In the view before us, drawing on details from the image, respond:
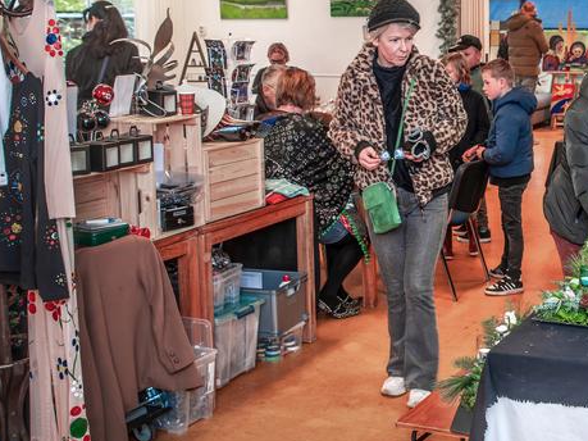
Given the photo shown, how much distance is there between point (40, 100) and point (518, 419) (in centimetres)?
175

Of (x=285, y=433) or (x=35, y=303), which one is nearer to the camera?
(x=35, y=303)

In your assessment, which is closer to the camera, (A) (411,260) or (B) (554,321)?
(B) (554,321)

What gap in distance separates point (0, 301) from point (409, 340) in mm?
1675

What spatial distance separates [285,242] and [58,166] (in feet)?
7.38

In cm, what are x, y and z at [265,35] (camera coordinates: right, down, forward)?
(-31, -206, 1143)

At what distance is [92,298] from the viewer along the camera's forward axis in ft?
12.2

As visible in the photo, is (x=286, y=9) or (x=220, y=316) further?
(x=286, y=9)

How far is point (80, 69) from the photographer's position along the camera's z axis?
5.80m

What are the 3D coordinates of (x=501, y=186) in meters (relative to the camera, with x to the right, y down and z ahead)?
(1.26, -0.21, 6.16)

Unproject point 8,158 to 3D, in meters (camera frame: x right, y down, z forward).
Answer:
(-0.88, -0.19, 3.28)

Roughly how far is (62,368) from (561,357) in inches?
68.7

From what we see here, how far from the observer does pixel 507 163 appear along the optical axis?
607 centimetres

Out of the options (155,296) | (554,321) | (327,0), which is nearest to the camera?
(554,321)

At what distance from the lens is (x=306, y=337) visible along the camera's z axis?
538cm

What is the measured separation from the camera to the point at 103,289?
12.4 feet

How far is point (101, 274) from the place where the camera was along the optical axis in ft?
12.4

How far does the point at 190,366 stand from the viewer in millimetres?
4094

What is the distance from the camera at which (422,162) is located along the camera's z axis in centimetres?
408

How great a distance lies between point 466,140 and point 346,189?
1.24 meters

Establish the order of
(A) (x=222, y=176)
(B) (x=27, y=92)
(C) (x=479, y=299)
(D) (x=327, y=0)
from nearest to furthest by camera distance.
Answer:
(B) (x=27, y=92), (A) (x=222, y=176), (C) (x=479, y=299), (D) (x=327, y=0)

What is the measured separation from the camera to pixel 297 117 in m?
5.53

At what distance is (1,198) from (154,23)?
8482 millimetres
